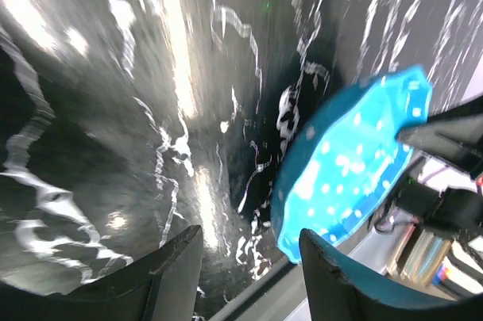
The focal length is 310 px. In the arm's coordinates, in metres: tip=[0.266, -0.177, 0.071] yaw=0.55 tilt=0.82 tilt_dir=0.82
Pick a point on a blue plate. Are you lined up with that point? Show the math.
Blue plate: pixel (345, 162)
Where the gripper would land if lowered vertically: (177, 179)
Gap right in the picture ≈ 0.165 m
Gap up in the picture ≈ -0.051 m (measured parallel to the ground, though from here the point appears above the landing spot)
Picture right, in the arm's axes = (cos(yaw), sin(yaw)) = (cos(0.55), sin(0.55)) = (0.853, 0.523)
Picture up, in the arm's axes = (-sin(yaw), cos(yaw)) = (-0.523, 0.853)
Move = gap right * picture right + gap up * picture up = 0.165 * (0.853, 0.523) + (-0.051) * (-0.523, 0.853) = (0.167, 0.043) m
New position = tip + move = (0.266, -0.177) + (0.167, 0.043) = (0.433, -0.134) m
Length of the move = sqrt(0.167^2 + 0.043^2) = 0.172 m
Lined up (within 0.02 m)? 0.172 >= 0.02, so no
